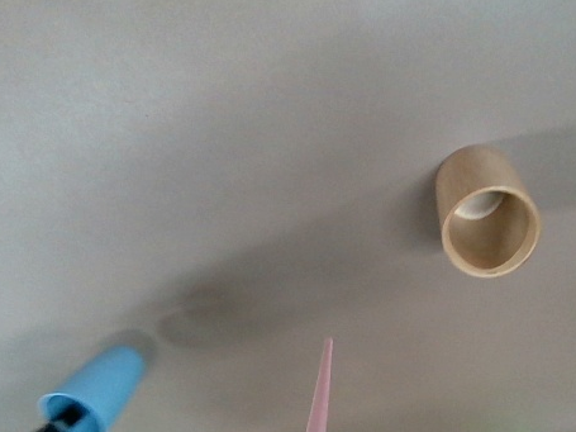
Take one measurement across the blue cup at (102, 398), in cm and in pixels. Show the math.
True span ≈ 7.2 cm
Opposite edges: (81, 369), (116, 417)
Span in the image = sqrt((116 - 81)^2 + (417 - 369)^2) = 59 px
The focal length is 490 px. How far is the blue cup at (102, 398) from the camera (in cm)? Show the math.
Distance from the camera = focal length * true span / span in the image = 490 * 7.2 / 59 = 59.8 cm
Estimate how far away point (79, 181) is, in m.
0.563
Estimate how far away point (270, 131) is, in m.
0.507
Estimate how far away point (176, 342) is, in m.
0.675
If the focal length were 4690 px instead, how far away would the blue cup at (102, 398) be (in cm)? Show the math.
Distance from the camera = focal length * true span / span in the image = 4690 * 7.2 / 59 = 572.3 cm
